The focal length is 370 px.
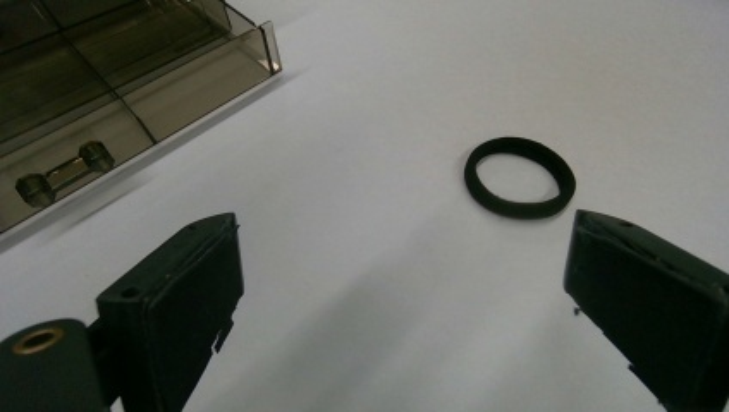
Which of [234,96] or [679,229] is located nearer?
[679,229]

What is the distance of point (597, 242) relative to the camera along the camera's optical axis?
3.11 inches

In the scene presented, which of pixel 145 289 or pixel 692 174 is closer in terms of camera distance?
pixel 145 289

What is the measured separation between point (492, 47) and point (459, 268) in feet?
0.50

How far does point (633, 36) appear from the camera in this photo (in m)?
0.24

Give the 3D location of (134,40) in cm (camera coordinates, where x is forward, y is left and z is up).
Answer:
(22.3, 13.9, 10.0)

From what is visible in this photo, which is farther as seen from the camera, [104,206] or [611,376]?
[104,206]

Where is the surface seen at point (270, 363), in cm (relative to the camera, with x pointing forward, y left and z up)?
(13.6, 3.4, -5.7)

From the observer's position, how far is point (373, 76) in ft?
0.71

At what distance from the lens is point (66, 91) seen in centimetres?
20.2

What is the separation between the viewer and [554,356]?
13.7 centimetres

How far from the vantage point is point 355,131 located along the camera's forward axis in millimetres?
195

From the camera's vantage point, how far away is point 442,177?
17.9cm

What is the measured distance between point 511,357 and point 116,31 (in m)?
0.28

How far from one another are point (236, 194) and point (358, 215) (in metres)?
0.06

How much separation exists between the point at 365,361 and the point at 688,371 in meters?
0.10

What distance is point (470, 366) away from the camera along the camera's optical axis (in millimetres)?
135

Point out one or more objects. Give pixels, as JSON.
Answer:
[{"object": "ring", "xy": [518, 177]}]
